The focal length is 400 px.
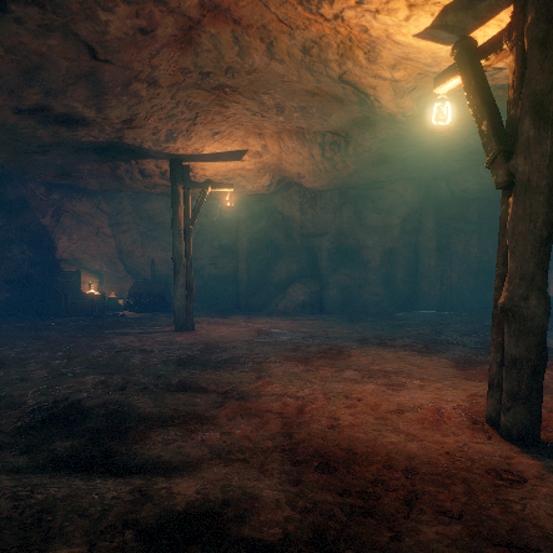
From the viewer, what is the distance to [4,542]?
7.34 feet

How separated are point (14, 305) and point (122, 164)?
818 centimetres

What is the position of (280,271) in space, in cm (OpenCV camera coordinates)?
(14, -14, 1723)

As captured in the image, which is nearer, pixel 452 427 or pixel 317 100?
pixel 452 427

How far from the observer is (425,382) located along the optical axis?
591 cm

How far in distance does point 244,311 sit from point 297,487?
1353cm

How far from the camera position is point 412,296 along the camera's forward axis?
17.2 m

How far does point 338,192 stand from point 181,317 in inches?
310

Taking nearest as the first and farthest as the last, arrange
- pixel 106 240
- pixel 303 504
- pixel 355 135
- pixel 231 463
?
pixel 303 504 → pixel 231 463 → pixel 355 135 → pixel 106 240

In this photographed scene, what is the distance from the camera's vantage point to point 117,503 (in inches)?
106

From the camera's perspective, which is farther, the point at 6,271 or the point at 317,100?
the point at 6,271

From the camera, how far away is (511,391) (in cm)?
399

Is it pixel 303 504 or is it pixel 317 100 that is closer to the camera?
pixel 303 504

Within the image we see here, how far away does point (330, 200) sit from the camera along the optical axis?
51.5 feet

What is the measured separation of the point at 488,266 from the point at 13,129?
1729 centimetres

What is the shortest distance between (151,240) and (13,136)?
10996 millimetres

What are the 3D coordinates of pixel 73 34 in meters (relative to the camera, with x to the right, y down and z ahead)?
(-2.93, -3.44, 6.04)

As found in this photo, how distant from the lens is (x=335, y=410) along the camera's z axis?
15.5 ft

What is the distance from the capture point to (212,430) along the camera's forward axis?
13.9ft

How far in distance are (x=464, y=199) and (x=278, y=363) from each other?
12.7 meters

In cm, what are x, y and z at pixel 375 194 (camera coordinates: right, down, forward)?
(377, -309, 1585)

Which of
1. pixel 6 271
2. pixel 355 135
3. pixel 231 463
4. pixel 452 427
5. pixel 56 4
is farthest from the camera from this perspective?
pixel 6 271

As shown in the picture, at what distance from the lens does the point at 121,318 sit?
13578 mm
